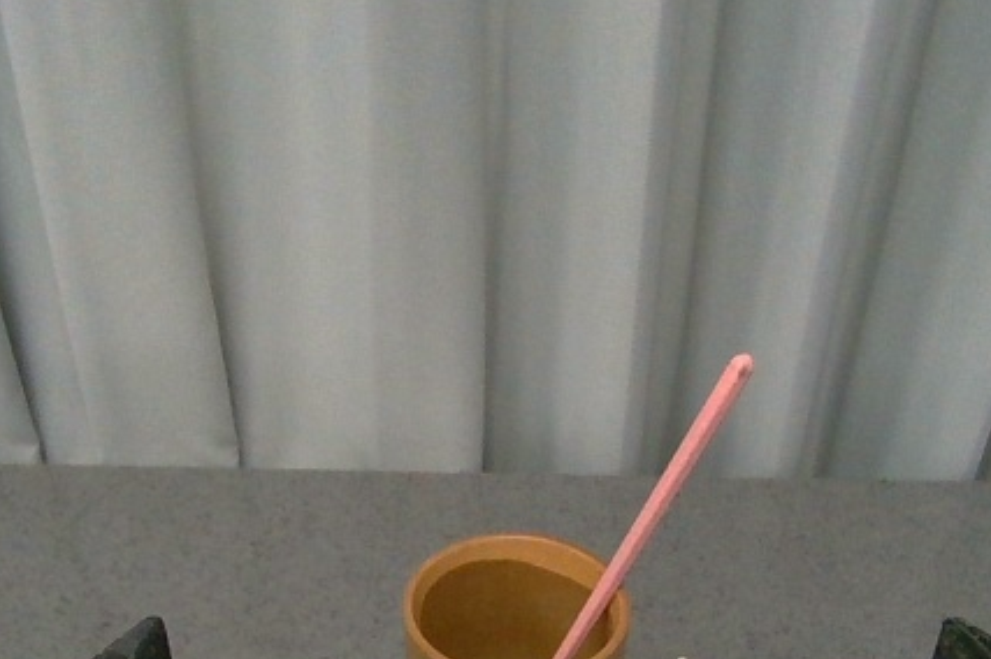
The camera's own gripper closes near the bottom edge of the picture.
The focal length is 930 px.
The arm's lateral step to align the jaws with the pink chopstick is 78 mm right.
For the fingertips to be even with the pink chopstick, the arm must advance 183 mm.
